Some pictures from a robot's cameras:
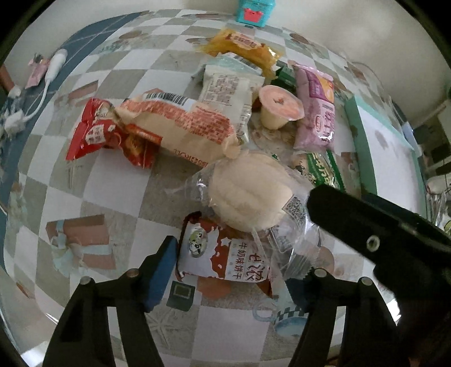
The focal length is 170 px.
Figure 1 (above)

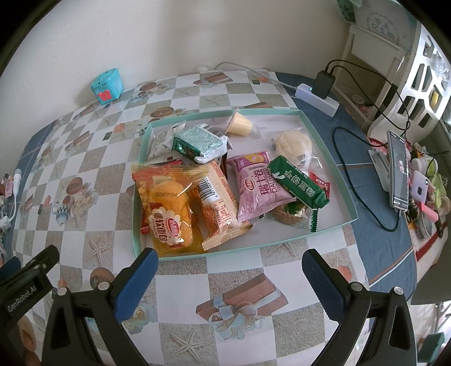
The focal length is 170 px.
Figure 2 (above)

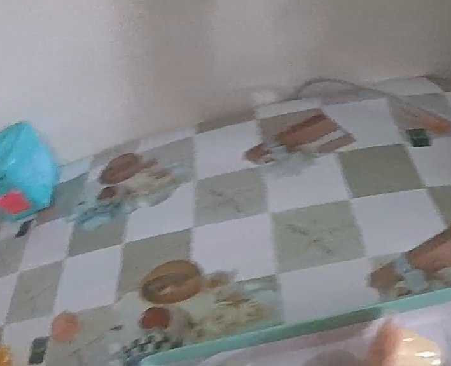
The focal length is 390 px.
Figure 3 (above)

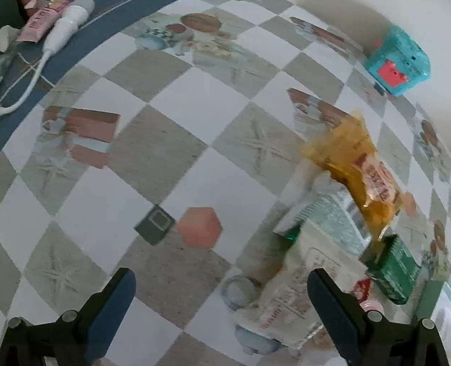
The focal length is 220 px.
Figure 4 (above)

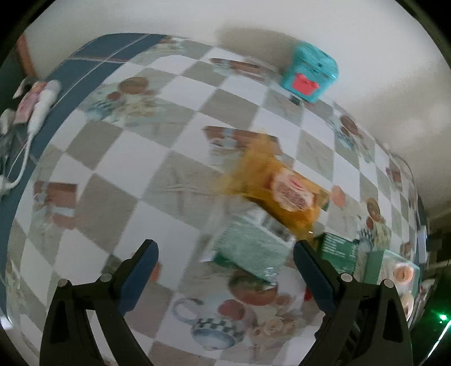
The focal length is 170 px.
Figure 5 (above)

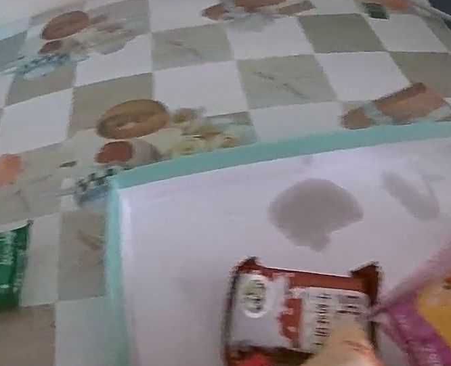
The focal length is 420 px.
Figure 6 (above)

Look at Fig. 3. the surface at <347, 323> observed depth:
21.2 cm
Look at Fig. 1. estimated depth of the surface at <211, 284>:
12.8 cm
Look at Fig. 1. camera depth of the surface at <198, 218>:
11.9 cm
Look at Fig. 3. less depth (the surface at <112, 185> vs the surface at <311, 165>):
the surface at <311, 165>
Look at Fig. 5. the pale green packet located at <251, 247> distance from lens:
13.0 cm
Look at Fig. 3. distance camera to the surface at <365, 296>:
24.1 cm
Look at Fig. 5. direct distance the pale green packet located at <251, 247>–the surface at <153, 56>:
34.0 cm
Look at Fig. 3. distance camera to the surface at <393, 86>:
39.3 cm
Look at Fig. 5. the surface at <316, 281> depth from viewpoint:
7.3 cm
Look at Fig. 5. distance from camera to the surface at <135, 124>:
17.1 cm
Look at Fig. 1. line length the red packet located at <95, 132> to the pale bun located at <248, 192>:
12.1 cm
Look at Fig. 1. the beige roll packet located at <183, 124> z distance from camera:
10.4 cm
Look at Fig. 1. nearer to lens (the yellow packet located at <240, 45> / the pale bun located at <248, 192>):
the pale bun
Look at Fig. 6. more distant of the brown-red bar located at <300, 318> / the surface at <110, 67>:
the surface at <110, 67>
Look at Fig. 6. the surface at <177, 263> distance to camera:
22.6 cm
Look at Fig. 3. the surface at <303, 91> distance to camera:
41.9 cm
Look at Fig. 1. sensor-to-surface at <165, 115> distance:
10.1 cm
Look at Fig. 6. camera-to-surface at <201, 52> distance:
33.8 cm
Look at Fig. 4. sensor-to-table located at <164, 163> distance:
15.8 cm
